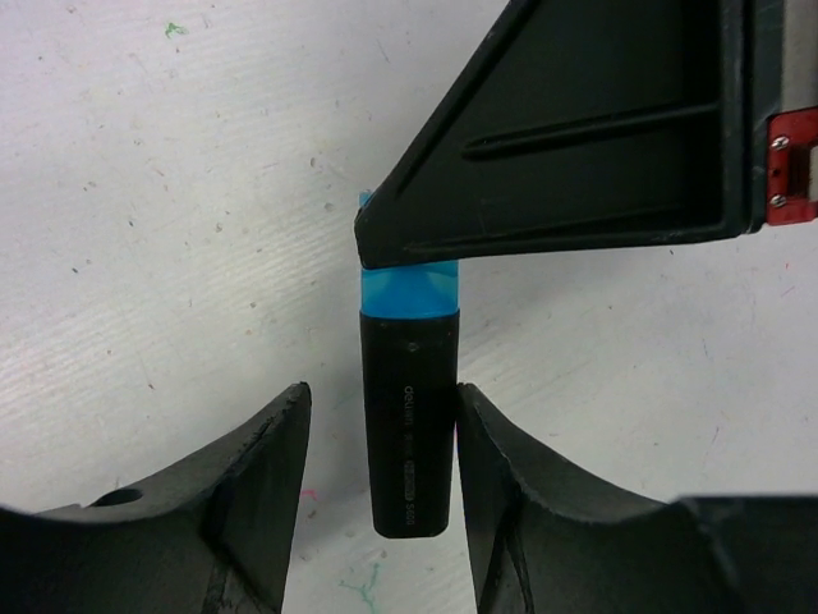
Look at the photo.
(1) Please estimate the fingertips' distance from the pen.
Solution: 32 mm.
